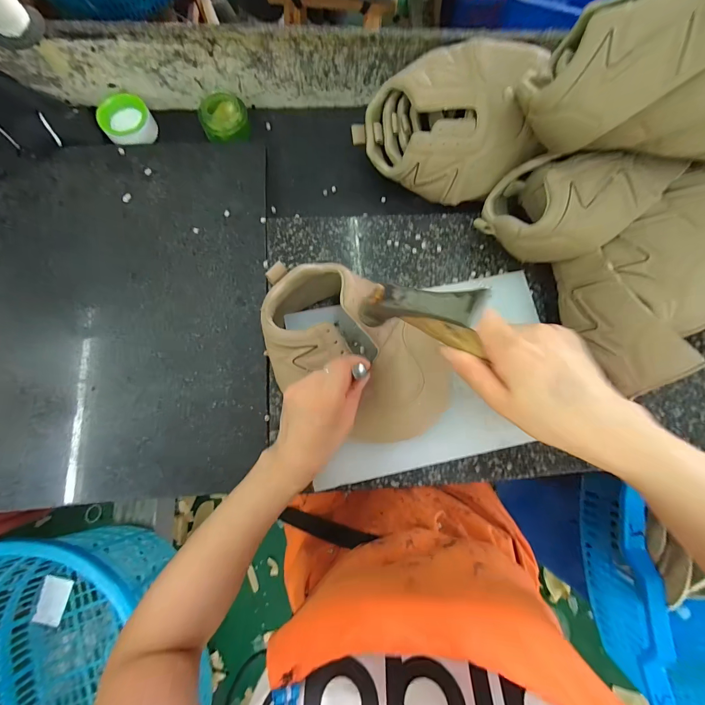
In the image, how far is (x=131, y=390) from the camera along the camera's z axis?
379 millimetres

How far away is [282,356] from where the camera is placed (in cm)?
34.3

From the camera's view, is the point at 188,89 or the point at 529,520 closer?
the point at 188,89

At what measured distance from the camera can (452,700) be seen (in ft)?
0.561

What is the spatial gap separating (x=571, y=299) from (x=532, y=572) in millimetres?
345

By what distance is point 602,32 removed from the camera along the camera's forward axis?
269mm

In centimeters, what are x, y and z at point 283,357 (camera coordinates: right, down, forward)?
(-7.3, 0.5, 34.4)

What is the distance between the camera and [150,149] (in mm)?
439

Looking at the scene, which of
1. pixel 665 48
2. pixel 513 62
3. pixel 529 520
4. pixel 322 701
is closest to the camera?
pixel 322 701

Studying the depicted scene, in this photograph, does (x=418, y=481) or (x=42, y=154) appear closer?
(x=418, y=481)

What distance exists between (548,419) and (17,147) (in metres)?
0.678

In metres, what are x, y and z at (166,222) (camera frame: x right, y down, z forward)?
(-0.242, -0.169, 0.421)

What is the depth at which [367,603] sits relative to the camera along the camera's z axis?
0.716 feet

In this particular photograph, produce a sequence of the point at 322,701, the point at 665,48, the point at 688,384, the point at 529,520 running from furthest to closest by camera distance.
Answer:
the point at 529,520
the point at 688,384
the point at 665,48
the point at 322,701

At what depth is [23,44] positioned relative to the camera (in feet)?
1.216

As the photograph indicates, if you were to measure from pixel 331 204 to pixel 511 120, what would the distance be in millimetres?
236

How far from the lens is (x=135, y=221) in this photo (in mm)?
421

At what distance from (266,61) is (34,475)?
0.577m

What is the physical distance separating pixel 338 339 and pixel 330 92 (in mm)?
380

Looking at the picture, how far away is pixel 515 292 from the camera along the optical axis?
39.3 cm

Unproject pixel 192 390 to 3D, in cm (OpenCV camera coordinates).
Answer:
(-18.9, 4.4, 38.3)

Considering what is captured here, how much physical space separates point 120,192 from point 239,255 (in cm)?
18.0

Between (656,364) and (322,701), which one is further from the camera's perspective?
(656,364)
